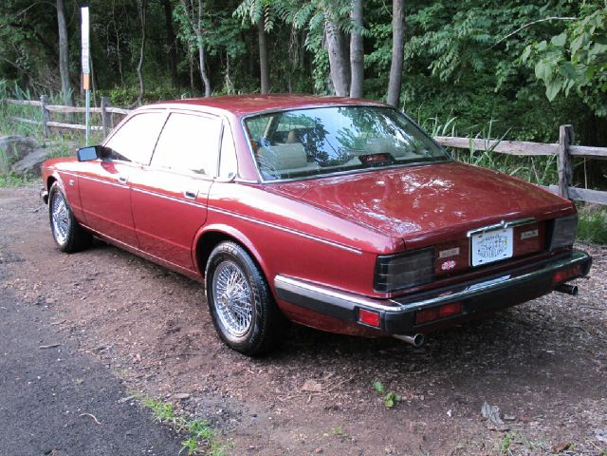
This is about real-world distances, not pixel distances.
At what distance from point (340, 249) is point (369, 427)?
2.92 feet

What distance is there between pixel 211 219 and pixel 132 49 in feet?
78.6

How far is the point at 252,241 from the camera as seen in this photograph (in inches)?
145

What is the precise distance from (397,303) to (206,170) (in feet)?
5.82

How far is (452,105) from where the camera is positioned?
1273cm

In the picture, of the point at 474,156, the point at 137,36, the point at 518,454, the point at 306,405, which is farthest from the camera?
the point at 137,36

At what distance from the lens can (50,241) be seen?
703 cm

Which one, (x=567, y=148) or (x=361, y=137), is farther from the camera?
(x=567, y=148)

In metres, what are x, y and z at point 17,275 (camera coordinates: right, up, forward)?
(-2.63, -0.44, 5.83)

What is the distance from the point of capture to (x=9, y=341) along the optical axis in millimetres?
4398

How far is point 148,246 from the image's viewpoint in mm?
4879

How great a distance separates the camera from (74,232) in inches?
245

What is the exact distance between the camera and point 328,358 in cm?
393

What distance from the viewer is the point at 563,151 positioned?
257 inches

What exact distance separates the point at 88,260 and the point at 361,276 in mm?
3881

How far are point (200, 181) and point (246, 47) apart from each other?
54.9 feet

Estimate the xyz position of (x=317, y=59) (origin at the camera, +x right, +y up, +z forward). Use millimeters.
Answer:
(305, 3739, 14109)

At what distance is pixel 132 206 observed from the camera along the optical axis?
4.92 m

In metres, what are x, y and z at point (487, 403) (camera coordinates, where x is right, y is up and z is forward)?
(0.96, -0.91, 3.29)

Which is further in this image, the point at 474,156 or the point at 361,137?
the point at 474,156

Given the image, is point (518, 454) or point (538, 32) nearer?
point (518, 454)

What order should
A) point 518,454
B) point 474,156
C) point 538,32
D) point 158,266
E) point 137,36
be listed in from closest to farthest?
point 518,454, point 158,266, point 474,156, point 538,32, point 137,36

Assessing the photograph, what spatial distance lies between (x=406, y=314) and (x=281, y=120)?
70.9 inches
